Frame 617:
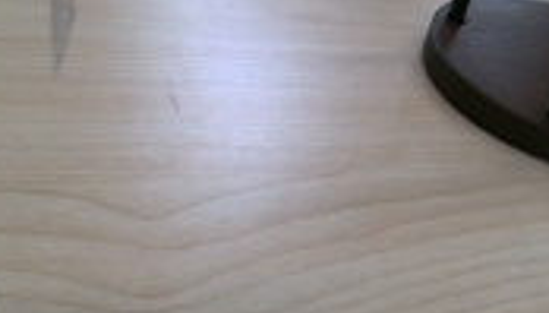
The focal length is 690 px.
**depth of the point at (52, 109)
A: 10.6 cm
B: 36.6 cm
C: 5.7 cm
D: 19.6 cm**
D

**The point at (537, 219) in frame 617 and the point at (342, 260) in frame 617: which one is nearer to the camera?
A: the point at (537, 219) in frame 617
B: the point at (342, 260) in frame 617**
B

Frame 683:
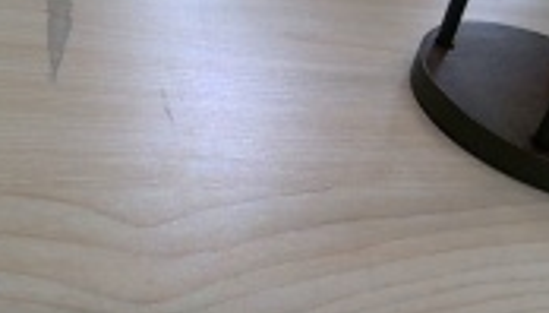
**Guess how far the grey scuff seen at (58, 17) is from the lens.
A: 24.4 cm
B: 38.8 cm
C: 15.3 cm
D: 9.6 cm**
A

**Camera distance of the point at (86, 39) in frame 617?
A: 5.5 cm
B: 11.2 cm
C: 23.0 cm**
C

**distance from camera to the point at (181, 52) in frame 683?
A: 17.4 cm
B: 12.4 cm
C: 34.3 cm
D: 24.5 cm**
D

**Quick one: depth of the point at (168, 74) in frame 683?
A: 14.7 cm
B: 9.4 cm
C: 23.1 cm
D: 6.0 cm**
C

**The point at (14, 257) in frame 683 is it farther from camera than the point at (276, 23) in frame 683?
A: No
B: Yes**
A

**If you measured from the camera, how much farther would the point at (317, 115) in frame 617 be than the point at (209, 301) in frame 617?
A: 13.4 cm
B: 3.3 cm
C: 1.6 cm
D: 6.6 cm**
D

